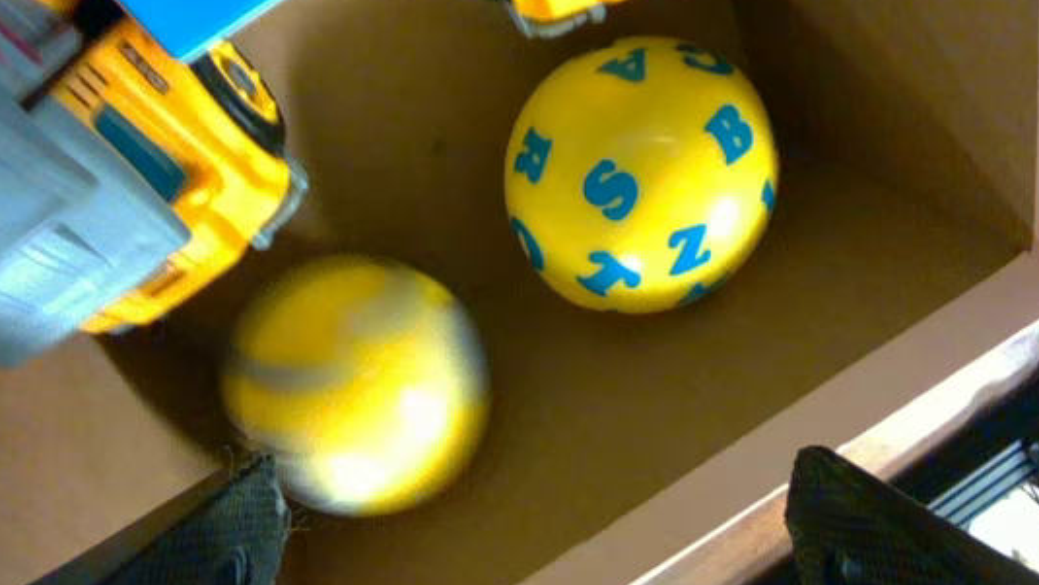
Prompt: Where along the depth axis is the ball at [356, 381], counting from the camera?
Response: 134 millimeters

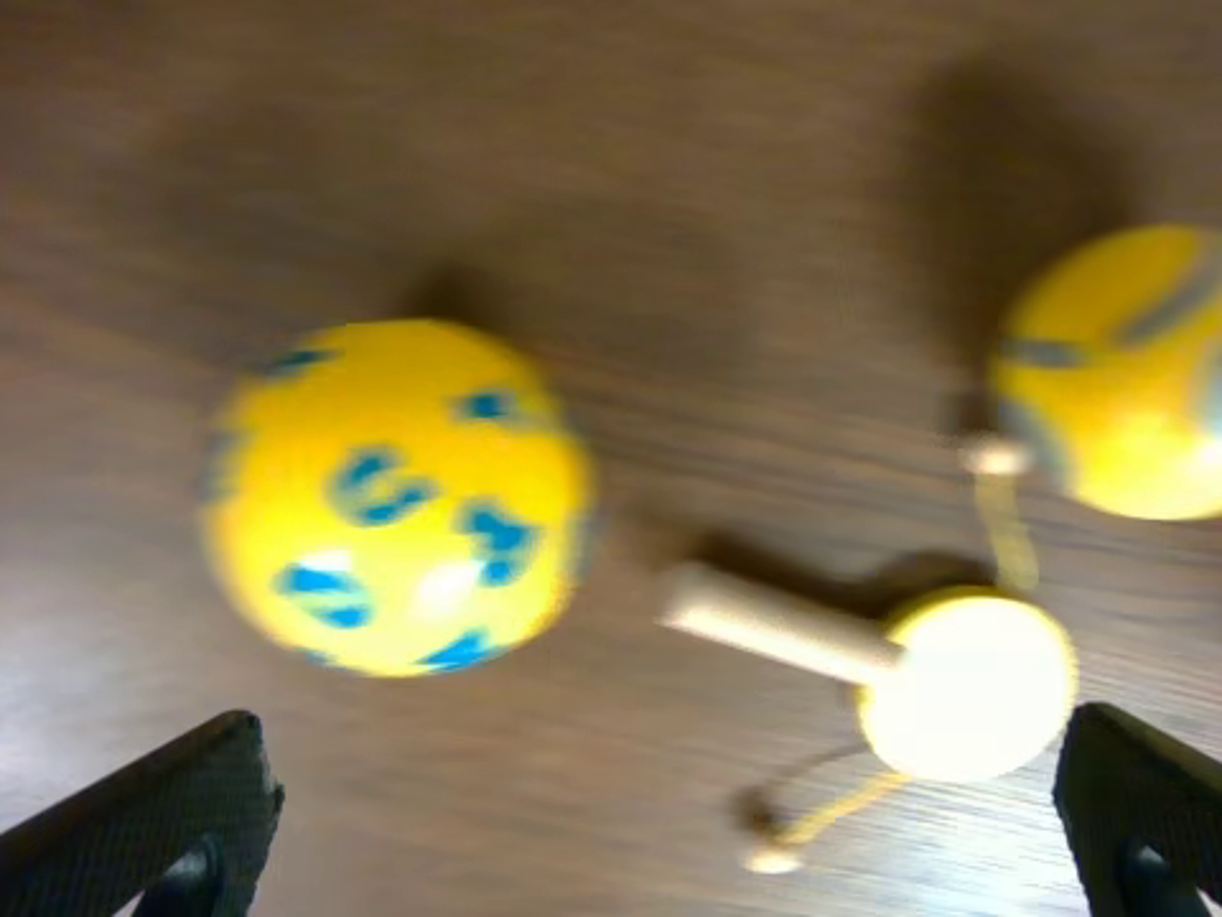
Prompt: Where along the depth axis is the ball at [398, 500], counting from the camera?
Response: 125 millimeters

